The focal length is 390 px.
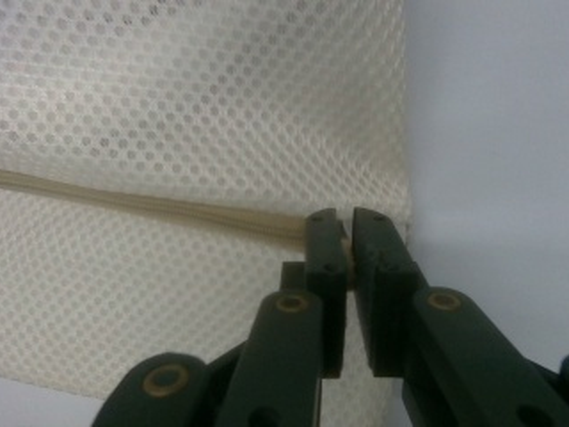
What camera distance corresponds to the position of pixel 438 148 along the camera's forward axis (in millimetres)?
139

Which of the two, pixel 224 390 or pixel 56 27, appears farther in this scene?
pixel 56 27

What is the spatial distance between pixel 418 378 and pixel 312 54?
0.080 meters

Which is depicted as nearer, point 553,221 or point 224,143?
point 224,143

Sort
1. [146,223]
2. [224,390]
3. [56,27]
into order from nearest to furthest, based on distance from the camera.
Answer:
[224,390] → [56,27] → [146,223]

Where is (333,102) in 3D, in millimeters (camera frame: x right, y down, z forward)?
(14, -31, 107)

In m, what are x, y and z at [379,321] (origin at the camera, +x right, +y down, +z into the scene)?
(0.018, 0.021, 0.073)

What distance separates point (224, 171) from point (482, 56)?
0.324 feet

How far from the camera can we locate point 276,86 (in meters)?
0.105

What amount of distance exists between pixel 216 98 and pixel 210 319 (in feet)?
0.227

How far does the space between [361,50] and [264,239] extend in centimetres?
5.9

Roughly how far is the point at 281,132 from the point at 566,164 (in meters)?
0.102

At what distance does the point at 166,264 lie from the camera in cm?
12.7

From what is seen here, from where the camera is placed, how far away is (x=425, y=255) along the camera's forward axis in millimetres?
143

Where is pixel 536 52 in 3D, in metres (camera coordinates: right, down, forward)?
(0.087, -0.056, 0.127)

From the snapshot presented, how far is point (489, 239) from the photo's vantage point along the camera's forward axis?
5.44 inches

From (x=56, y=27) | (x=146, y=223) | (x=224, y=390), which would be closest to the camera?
(x=224, y=390)

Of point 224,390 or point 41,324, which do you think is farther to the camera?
point 41,324

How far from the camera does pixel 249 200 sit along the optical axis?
0.379ft

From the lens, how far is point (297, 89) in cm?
10.6

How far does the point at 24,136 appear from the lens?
0.138 metres

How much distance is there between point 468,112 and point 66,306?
16.0 centimetres

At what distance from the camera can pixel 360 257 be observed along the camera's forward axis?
8.6 centimetres
